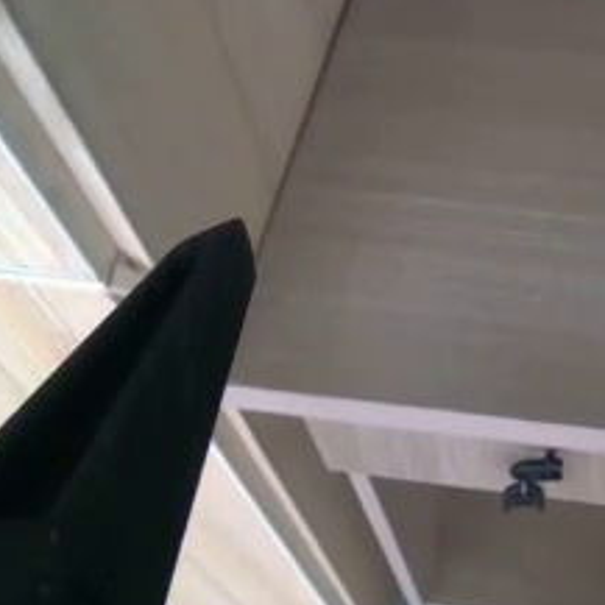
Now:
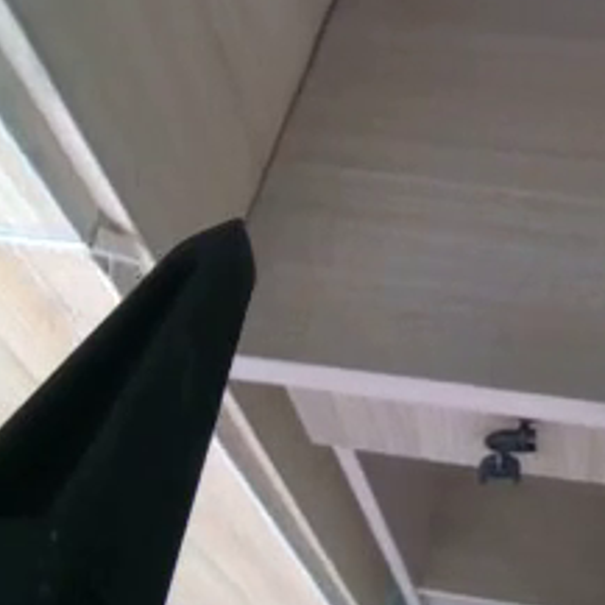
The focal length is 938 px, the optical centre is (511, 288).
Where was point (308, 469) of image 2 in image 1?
[320, 493]
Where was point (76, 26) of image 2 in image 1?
[93, 60]
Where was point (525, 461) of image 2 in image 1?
[549, 488]
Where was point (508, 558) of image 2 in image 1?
[517, 572]
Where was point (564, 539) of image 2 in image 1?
[573, 551]
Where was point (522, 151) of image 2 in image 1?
[540, 171]
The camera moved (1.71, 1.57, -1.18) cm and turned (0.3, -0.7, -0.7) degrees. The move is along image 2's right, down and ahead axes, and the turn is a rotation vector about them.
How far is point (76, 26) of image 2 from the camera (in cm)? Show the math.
Same point in image 1: (93, 60)
Lens distortion: small
With the camera's turn undone = (93, 60) rotated by (-0.3, 0.7, 0.7) degrees = (110, 61)
Parallax in y = 61 - 26 = 35 px
Pixels from centre = 61 - 288 = -227 px
Depth = (focal length * move down - pixels from centre * move ahead) / parallax = (938 * 1.57 - (-227) * (-1.18)) / 35 = (1472.66 - 267.86) / 35 = 1204.8 / 35 = 34.4 cm
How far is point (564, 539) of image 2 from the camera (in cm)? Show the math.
Same point in image 1: (573, 551)
Lens distortion: small
With the camera's turn undone = (573, 551) rotated by (-0.3, 0.7, 0.7) degrees = (581, 557)
Parallax in y = 557 - 539 = 18 px
Pixels from centre = 557 - 288 = 269 px
Depth = (focal length * move down - pixels from centre * move ahead) / parallax = (938 * 1.57 - 269 * (-1.18)) / 18 = (1472.66 - (-317.42)) / 18 = 1790.08 / 18 = 99.4 cm
